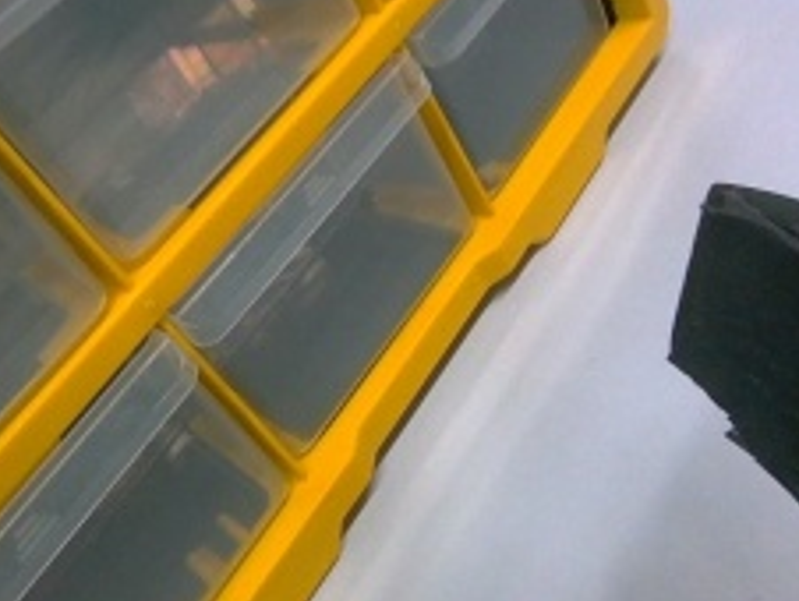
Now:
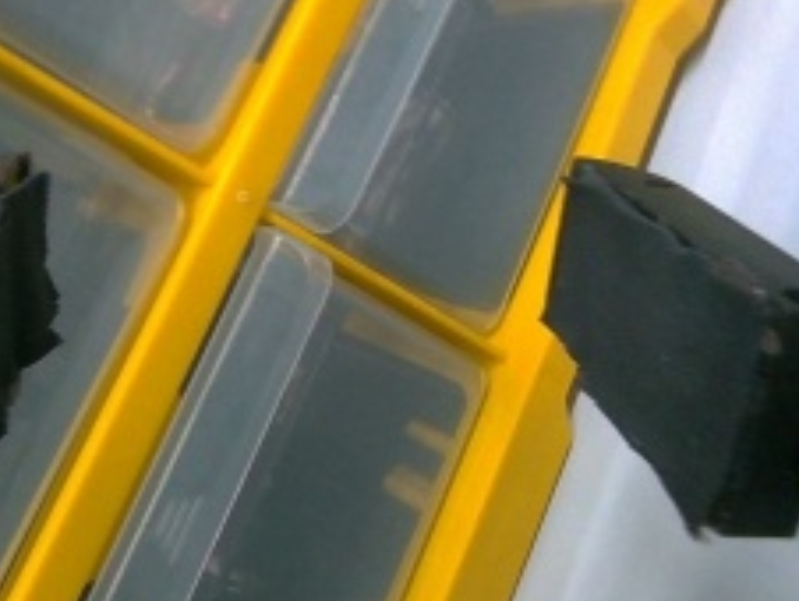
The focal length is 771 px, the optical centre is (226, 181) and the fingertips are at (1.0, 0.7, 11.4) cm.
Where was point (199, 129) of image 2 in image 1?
[131, 244]
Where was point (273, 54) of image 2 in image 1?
[201, 207]
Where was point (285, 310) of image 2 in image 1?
[154, 397]
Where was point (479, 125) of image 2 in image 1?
[335, 295]
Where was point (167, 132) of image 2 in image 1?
[105, 237]
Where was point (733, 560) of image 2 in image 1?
out of view
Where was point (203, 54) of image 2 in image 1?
[153, 172]
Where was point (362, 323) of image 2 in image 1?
[206, 424]
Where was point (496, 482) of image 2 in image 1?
[273, 573]
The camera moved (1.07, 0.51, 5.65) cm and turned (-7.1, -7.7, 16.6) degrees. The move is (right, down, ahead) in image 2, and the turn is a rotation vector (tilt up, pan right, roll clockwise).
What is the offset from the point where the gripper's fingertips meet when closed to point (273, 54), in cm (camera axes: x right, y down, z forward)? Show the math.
Match in image 1: (201, 207)
Lens distortion: small
Corrected for the turn = (201, 207) rotated by (7.1, 7.7, -16.6) degrees = (298, 103)
Disparity in y = 103 − 54 = 49 px
Pixels from centre = 103 − 181 = -78 px
Depth = (focal length × move down − pixels from centre × move ahead) / disparity = (771 × 0.51 − (-78) × 5.65) / 49 = (393.21 − (-440.7)) / 49 = 833.91 / 49 = 17.0 cm
Right of the camera = (x − centre x) × depth / focal length = (273 − 226) × 17.0 / 771 = 1.0 cm
Down from the camera = (y − centre y) × depth / focal length = (54 − 181) × 17.0 / 771 = -2.8 cm
Offset = (right, down, depth) − fingertips = (1.0, -2.8, 17.0) − (1.0, 0.7, 11.4) = (0.0, -3.5, 5.6) cm
Between the fingers? no
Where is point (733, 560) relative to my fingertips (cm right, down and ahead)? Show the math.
Match in image 1: out of view, so can't triangulate
Depth ≈ 15.6 cm
Right of the camera ≈ 10.4 cm
Down from the camera ≈ 7.8 cm
Offset = (right, down, depth) − fingertips = (10.4, 7.8, 15.6) − (1.0, 0.7, 11.4) = (9.4, 7.1, 4.2) cm
Between the fingers? no
